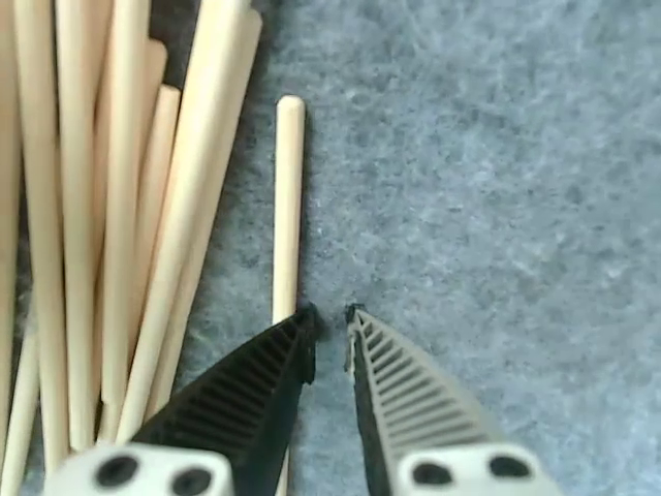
* **range to pixel x=130, y=315:** 11 cm
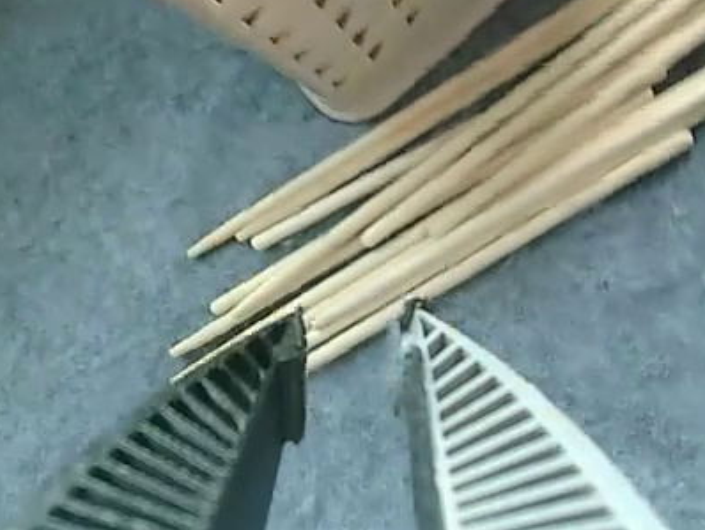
* **range to pixel x=652, y=110:** 24 cm
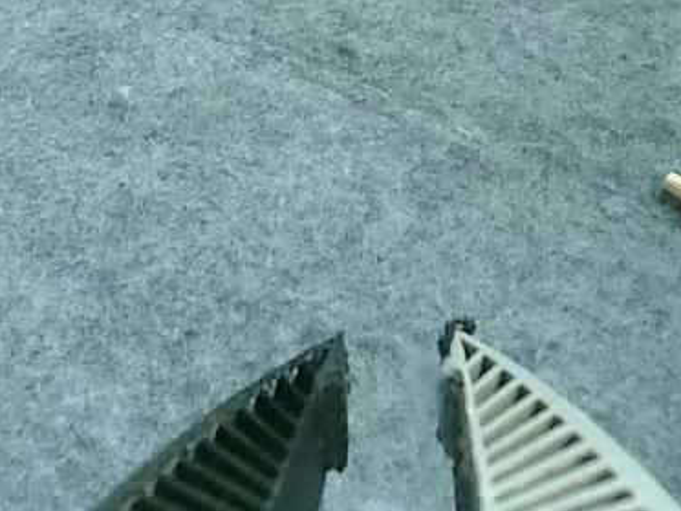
* **range to pixel x=282, y=453:** 11 cm
